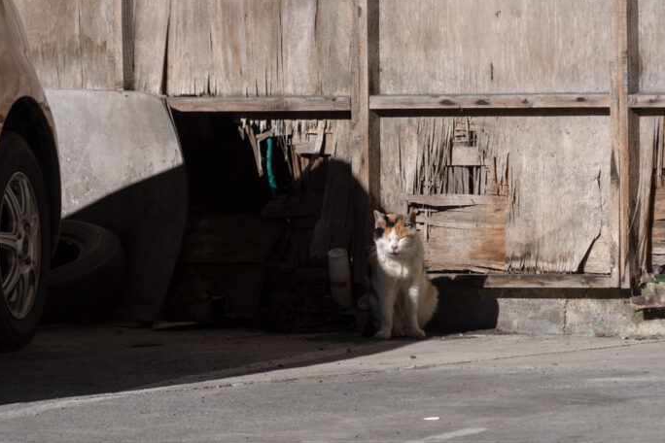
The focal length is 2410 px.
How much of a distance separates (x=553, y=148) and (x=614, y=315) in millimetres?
1176

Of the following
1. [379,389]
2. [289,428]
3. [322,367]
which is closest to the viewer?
[289,428]

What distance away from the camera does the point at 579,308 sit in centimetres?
1559

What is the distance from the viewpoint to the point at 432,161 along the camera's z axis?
16.2m

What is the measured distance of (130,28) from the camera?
17.0m

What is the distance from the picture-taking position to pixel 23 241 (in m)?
12.2

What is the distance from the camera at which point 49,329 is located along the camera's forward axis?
51.6 feet

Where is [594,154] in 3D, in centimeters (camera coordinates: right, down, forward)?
(168, -43, 1551)

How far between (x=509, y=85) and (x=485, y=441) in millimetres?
8760

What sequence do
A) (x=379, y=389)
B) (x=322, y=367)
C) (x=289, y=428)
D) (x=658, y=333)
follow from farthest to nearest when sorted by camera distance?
(x=658, y=333) > (x=322, y=367) > (x=379, y=389) > (x=289, y=428)

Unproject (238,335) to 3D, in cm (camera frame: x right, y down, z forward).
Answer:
(-60, 73, 1535)

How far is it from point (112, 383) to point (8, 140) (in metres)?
1.74

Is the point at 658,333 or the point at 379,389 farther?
the point at 658,333

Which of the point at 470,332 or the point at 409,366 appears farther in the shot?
the point at 470,332

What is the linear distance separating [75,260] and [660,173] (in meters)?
3.79

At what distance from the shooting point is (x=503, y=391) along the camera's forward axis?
31.2ft

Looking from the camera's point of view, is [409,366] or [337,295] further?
[337,295]

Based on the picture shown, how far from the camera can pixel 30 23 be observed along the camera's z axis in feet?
57.1

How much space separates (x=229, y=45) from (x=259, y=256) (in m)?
1.49

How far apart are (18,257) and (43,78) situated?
18.0ft

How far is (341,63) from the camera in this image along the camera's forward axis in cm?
1648

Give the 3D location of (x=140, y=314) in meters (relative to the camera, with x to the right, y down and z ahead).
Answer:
(-1.31, 0.63, 16.46)

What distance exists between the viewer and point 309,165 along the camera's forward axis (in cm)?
1699
